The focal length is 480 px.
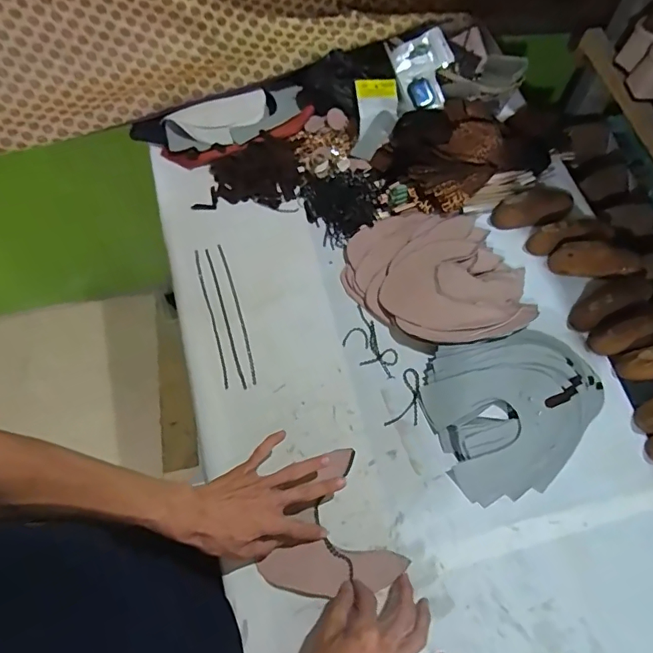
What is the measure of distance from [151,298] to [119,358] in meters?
0.225

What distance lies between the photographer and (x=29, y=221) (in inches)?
66.71

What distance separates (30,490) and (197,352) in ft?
1.080

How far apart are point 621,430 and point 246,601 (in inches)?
20.66

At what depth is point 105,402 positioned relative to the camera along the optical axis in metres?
1.581

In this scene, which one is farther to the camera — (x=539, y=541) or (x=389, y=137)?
(x=389, y=137)

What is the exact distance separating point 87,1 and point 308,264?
557 millimetres

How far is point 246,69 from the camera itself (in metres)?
0.843

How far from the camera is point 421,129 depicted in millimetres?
787

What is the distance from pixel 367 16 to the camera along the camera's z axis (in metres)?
0.894

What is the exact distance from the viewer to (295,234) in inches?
30.90

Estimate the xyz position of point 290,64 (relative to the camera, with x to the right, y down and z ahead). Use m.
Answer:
(-0.063, -0.464, 0.852)

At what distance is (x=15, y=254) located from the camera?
1.764 meters

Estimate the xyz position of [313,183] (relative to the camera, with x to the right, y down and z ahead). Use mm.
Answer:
(-22, -241, 810)

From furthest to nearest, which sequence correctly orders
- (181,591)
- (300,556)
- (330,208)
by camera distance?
(330,208) > (300,556) > (181,591)

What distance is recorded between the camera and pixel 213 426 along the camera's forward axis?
2.084 ft

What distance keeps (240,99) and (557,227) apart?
1.898 feet

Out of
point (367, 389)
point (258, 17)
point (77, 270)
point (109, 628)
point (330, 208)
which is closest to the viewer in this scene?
point (109, 628)

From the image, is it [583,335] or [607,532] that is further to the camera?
[583,335]

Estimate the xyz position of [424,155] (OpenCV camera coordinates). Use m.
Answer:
(0.161, -0.281, 0.790)

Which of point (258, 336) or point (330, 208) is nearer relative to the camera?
point (258, 336)

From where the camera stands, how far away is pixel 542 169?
2.642ft

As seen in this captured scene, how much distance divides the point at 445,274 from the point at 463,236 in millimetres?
84
